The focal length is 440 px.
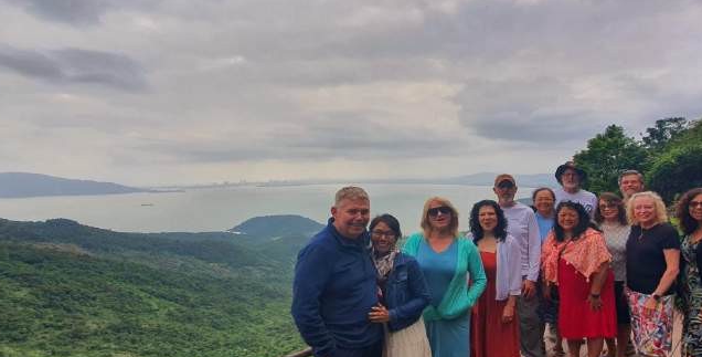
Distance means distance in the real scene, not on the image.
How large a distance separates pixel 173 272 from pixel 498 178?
2700 inches

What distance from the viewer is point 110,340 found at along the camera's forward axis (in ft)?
134

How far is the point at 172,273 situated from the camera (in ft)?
206

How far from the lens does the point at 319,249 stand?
6.63ft

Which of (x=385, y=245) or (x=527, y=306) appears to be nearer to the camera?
(x=385, y=245)

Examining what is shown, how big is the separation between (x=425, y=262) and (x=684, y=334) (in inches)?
67.5

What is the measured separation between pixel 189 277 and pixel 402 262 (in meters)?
65.4

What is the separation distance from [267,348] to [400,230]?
41.4 m

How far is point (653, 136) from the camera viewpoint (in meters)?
32.9

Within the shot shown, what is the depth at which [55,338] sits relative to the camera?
131 feet

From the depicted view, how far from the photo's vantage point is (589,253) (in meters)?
3.14

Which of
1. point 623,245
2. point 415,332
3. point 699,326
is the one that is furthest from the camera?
point 623,245

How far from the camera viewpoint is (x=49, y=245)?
64.7m

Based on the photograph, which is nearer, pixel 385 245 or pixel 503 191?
pixel 385 245

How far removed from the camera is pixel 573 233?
10.7ft

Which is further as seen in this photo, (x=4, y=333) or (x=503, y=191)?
(x=4, y=333)

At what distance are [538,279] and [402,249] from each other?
1304 mm

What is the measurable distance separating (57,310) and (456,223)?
5546 centimetres

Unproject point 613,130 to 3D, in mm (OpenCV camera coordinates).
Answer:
(13350, -2412, 23754)

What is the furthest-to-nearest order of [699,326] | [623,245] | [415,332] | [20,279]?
1. [20,279]
2. [623,245]
3. [699,326]
4. [415,332]

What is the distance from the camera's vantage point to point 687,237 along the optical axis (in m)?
2.89

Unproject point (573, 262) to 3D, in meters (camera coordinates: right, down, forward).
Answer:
(1.54, 0.59, 3.20)

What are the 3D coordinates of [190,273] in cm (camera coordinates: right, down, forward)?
(-2565, 1514, 6863)
